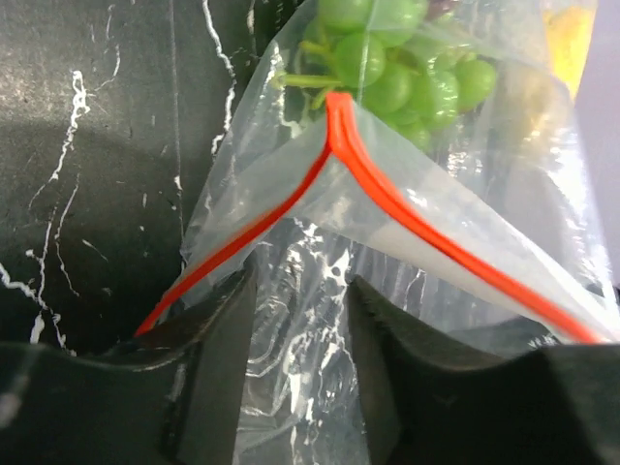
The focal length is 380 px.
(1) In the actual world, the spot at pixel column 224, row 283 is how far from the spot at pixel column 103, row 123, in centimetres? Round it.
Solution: Close to 6 cm.
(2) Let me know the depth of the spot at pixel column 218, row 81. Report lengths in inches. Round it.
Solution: 5 in or so.
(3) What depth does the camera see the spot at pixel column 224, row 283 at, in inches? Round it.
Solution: Estimated at 5 in.
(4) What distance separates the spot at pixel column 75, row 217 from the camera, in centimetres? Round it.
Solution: That's 10 cm.
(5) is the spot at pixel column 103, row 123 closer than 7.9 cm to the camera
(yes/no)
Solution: No.
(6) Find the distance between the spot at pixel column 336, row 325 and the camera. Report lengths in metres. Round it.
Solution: 0.22 m.
